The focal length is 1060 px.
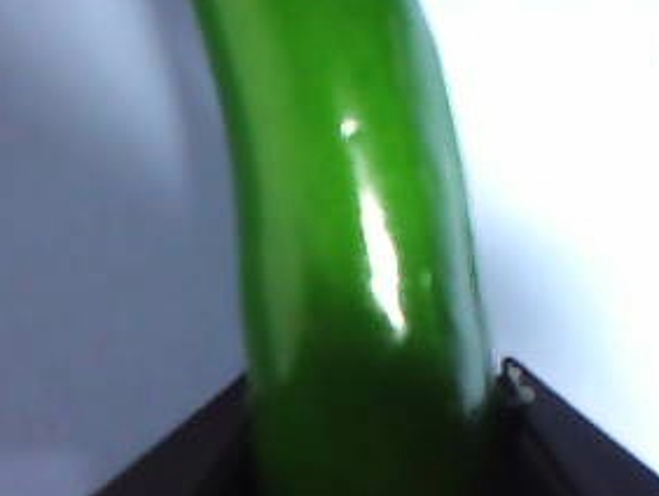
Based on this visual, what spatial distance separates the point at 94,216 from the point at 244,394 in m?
0.049

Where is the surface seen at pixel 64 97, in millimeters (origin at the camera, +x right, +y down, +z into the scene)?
(-38, -22, 156)

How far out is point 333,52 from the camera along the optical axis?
0.352 ft

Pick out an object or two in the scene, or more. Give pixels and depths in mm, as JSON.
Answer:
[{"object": "pepper", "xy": [344, 321], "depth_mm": 105}]

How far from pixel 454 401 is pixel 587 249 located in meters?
0.054

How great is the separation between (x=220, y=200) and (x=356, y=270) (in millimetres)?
55

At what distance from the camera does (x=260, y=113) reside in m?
0.109

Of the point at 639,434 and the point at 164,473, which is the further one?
the point at 639,434

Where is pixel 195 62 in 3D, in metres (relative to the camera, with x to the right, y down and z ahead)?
(-0.020, -0.027, 0.156)

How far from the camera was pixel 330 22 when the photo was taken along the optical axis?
10.8cm

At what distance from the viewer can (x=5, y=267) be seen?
0.516 feet

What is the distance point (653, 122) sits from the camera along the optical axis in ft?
0.498

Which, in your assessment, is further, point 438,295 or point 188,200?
point 188,200

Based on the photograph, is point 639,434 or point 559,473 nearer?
point 559,473

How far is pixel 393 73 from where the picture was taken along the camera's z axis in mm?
109

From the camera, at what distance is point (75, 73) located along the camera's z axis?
0.155 metres

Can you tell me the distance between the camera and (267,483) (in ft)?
0.362

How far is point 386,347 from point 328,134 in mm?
22
